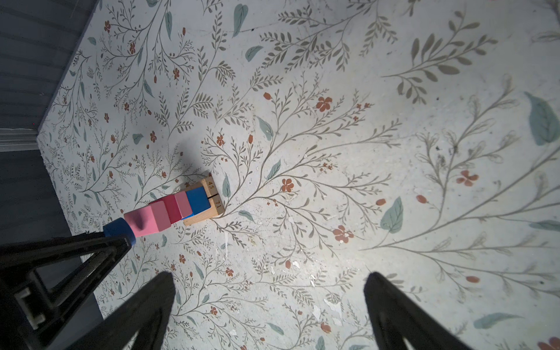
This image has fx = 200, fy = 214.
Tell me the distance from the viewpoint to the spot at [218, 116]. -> About 25.6 cm
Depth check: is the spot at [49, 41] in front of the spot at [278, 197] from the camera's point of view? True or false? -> False
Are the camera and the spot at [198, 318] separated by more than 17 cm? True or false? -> True
